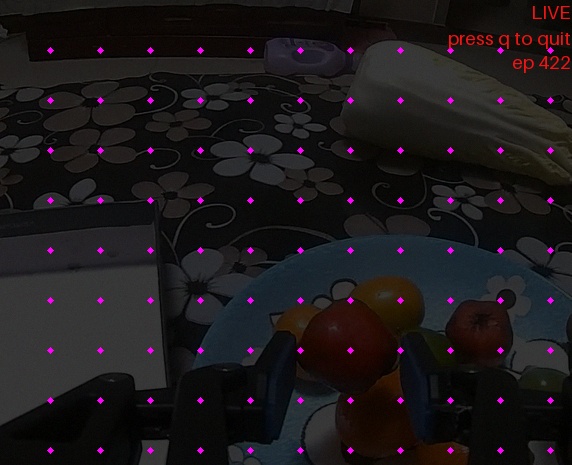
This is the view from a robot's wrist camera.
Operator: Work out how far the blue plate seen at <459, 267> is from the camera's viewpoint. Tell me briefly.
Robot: 26.7 centimeters from the camera.
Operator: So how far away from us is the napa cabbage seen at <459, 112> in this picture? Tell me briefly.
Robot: About 36.1 centimeters.
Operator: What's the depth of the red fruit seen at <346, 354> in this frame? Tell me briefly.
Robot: Somewhere near 14.8 centimeters.
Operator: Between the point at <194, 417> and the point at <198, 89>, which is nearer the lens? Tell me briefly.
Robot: The point at <194, 417>, by the look of it.
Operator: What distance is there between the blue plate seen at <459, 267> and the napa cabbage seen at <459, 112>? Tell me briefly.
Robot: Best guess: 14.8 centimeters.
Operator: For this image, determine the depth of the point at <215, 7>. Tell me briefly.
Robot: Roughly 160.9 centimeters.
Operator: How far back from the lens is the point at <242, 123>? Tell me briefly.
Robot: Approximately 43.0 centimeters.
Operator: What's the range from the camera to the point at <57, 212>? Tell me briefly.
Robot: Roughly 26.2 centimeters from the viewpoint.
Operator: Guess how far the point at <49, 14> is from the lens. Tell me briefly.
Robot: Roughly 156.9 centimeters.
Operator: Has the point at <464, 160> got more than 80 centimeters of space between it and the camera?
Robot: No
